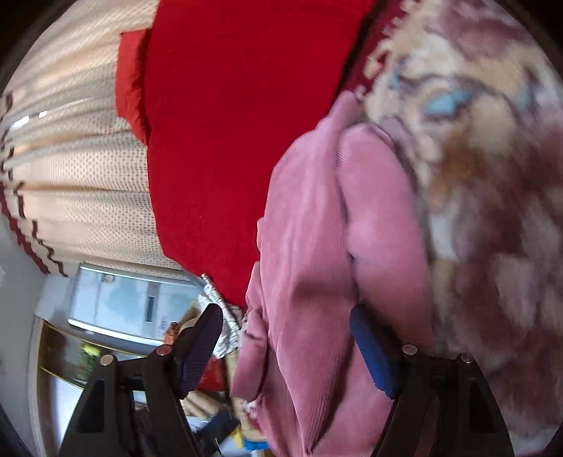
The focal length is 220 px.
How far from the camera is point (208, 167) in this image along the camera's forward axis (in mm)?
488

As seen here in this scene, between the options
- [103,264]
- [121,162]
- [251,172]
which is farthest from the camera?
[103,264]

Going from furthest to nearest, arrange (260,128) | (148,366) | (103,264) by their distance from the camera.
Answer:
1. (103,264)
2. (260,128)
3. (148,366)

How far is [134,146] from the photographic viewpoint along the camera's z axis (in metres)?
0.69

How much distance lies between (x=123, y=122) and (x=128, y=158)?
0.18 m

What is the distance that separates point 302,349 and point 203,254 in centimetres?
73.4

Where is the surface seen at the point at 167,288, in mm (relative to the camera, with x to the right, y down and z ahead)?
(-828, 287, 1332)

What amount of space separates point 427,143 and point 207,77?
1.431 ft

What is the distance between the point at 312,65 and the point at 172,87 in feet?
1.17

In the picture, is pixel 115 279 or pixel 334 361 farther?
pixel 115 279

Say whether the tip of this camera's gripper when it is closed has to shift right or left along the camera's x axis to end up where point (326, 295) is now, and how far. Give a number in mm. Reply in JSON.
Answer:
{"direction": "right", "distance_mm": 22}

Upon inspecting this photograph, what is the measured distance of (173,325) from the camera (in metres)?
0.94

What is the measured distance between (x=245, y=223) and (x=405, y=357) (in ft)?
1.69

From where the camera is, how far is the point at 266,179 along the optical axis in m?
0.43

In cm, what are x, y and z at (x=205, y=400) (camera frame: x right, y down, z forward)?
(-35.3, 67.5, 73.0)

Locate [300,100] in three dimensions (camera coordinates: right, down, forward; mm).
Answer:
(23, -235, 285)

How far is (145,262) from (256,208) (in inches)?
47.39

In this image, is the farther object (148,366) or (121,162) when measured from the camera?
(121,162)

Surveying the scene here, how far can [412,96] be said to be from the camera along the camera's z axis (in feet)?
0.35

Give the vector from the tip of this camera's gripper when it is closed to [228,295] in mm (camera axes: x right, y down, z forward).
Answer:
(-244, 167, 748)

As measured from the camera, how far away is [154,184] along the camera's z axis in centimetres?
65.6

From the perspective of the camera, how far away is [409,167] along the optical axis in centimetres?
11.5

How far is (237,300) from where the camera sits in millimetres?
858

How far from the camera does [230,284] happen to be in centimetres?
80.0

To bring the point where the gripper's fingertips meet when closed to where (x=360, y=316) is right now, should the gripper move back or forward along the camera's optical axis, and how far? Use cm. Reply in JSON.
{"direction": "back", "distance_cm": 3.9}

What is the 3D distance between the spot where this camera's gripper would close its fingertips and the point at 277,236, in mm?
86

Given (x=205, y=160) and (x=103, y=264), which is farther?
(x=103, y=264)
